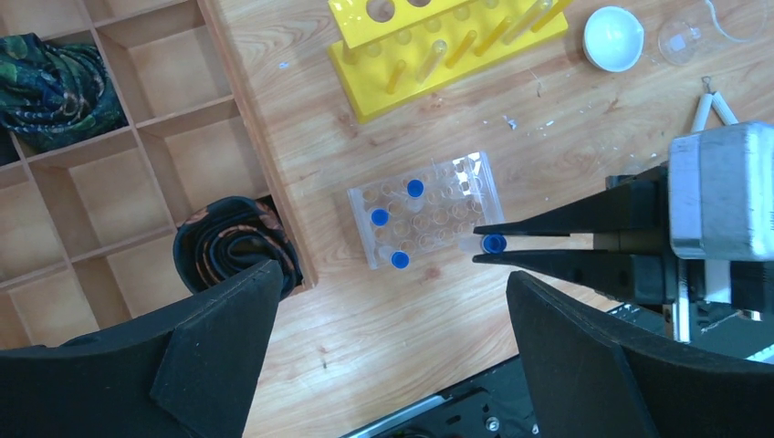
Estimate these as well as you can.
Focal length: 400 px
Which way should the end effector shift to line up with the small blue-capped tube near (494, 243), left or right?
Right!
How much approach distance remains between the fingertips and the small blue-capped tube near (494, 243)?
3.0 in along the approach axis.
